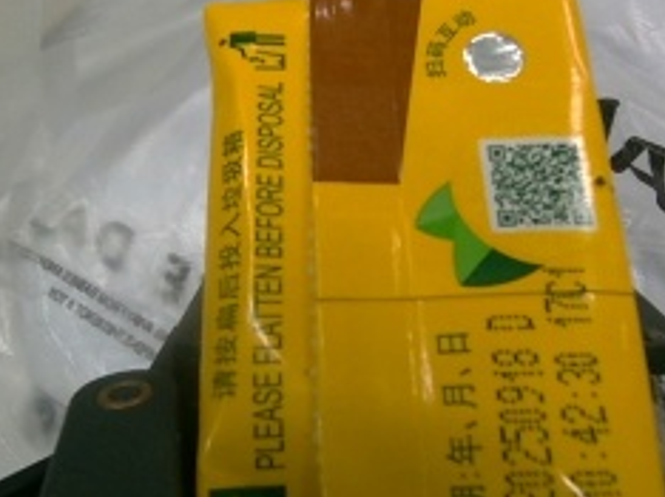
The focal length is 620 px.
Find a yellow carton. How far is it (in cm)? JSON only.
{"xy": [430, 472], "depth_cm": 6.2}
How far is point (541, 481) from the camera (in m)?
0.062
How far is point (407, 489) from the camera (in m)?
0.062
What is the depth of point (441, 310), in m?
0.067
